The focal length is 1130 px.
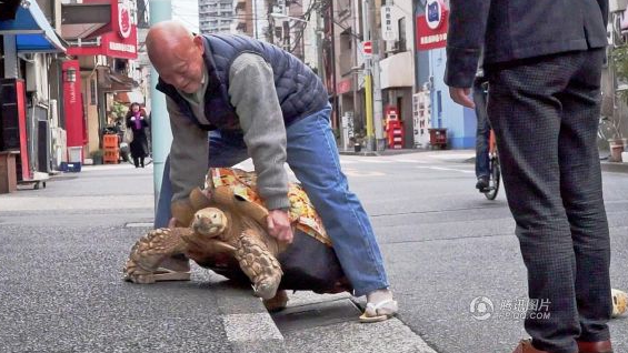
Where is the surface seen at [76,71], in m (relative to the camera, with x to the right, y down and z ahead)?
(-6.69, -2.95, 31.75)

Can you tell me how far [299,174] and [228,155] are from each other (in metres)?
0.50

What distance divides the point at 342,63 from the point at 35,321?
58954 mm

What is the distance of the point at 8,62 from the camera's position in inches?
683

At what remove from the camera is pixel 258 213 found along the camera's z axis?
402cm

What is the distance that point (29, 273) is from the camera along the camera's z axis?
4.86m

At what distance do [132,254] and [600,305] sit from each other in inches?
81.7

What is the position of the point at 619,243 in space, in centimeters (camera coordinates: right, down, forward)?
(164, 36, 609)

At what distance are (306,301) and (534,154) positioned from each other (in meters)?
2.04

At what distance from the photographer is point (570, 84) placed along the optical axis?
3035 millimetres

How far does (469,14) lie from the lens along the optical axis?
9.51ft

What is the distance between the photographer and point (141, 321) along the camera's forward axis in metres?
3.47

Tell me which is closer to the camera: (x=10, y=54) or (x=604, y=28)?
(x=604, y=28)

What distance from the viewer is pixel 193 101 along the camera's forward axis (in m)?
4.05

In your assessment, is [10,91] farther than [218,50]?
Yes

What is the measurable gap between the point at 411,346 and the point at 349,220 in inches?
26.3

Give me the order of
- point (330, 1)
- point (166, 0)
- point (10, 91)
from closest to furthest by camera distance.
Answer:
point (166, 0)
point (10, 91)
point (330, 1)

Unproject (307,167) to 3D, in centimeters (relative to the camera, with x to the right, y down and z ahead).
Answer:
(-2, -3, 412)

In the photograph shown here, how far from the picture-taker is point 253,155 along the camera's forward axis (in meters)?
3.90

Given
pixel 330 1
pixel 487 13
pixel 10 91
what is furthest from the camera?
pixel 330 1

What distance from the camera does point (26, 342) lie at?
10.2 feet

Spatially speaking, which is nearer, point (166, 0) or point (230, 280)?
point (230, 280)

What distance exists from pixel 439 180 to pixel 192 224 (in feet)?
33.2
